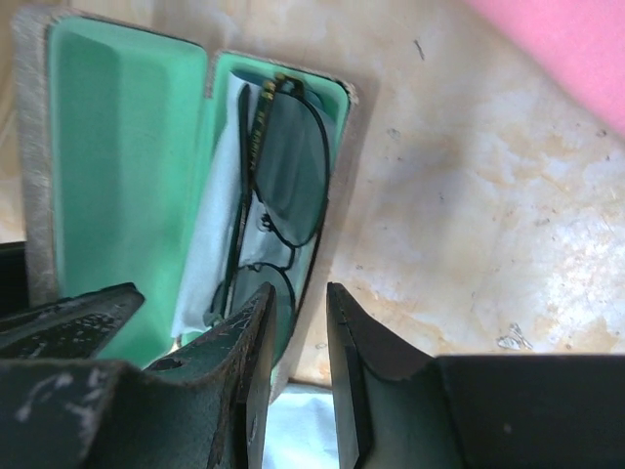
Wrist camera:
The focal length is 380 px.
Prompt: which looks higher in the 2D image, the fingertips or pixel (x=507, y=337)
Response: The fingertips are higher in the 2D image.

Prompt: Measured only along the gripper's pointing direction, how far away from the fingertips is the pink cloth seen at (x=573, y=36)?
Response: About 2.9 centimetres along the axis.

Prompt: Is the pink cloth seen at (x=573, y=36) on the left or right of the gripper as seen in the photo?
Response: Right, as far as I can tell.

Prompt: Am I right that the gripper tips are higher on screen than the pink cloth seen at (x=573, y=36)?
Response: No.

